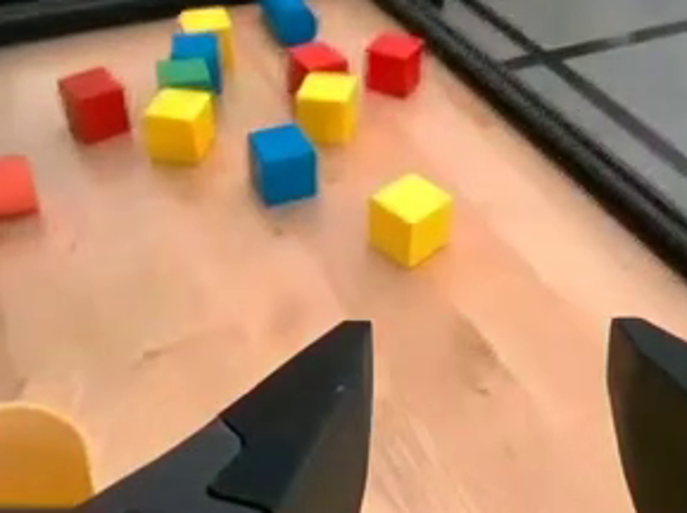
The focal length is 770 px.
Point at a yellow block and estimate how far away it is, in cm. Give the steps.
Position in the image: (412, 203)
Edges: (373, 195), (445, 242)
Apparent size = √((445 - 373)² + (242 - 195)²) = 86 px
Real size ≈ 4.3 cm
Depth = focal length · real size / apparent size = 770 · 4.3 / 86 = 38.5 cm
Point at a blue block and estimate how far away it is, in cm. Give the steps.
Position in the image: (284, 162)
Edges: (275, 129), (290, 201)
Apparent size = √((290 - 275)² + (201 - 129)²) = 74 px
Real size ≈ 3.9 cm
Depth = focal length · real size / apparent size = 770 · 3.9 / 74 = 40.6 cm
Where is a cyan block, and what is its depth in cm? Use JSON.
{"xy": [196, 46], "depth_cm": 48.1}
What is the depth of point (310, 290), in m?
0.36
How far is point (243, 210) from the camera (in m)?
0.41
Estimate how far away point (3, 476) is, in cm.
24.7
